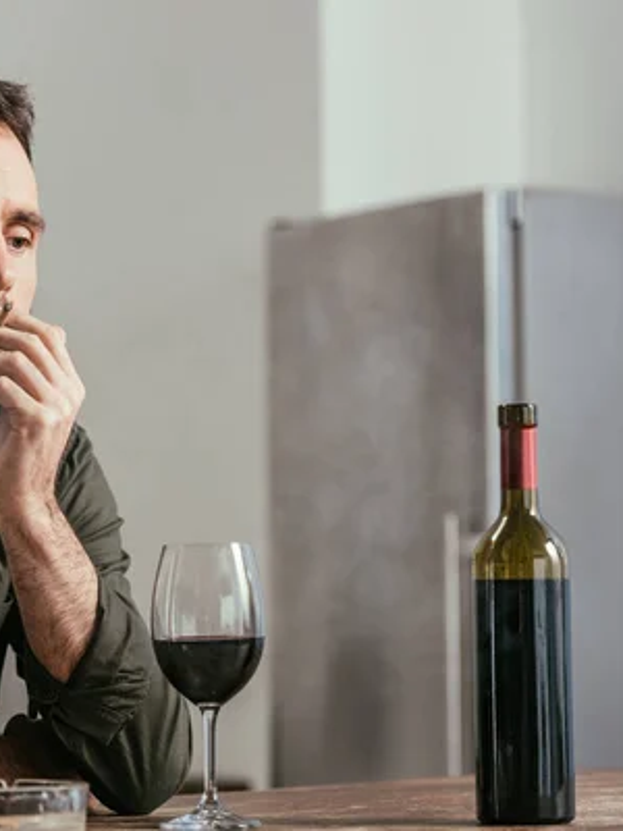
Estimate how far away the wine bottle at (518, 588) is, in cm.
192.8
